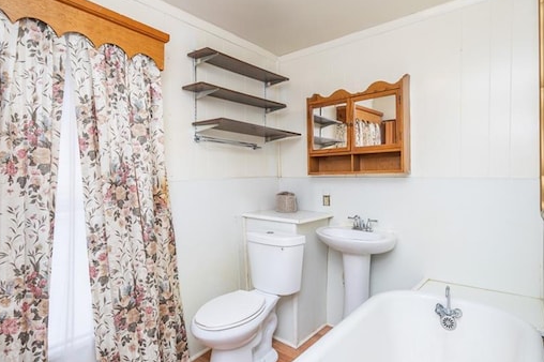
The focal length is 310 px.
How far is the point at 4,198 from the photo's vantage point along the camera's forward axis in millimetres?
1312

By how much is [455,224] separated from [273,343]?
159 cm

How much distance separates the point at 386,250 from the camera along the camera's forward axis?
2110mm

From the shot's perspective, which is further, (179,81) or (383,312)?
(179,81)

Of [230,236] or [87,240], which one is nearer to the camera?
[87,240]

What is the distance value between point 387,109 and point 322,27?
81 cm

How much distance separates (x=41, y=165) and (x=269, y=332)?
1.72m

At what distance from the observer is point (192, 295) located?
7.07 feet

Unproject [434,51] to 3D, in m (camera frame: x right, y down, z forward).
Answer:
(1.11, -0.88, 2.08)

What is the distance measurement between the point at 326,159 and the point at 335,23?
41.4 inches

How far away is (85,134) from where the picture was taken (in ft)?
5.07

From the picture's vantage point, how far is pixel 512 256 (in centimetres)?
182

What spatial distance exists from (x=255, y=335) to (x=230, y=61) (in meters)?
1.89

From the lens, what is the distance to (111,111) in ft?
5.34

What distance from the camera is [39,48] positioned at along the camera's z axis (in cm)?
141

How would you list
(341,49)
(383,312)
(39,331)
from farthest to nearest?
(341,49) → (383,312) → (39,331)

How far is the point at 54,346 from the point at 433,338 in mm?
1945

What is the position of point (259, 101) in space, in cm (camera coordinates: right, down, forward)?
(-10, -65, 248)

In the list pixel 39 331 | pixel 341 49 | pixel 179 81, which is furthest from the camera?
pixel 341 49

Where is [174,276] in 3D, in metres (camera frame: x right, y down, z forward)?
(-0.62, 0.61, 1.95)

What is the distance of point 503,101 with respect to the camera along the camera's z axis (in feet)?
6.00

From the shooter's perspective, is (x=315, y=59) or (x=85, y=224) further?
(x=315, y=59)

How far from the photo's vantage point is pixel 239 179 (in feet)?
8.34
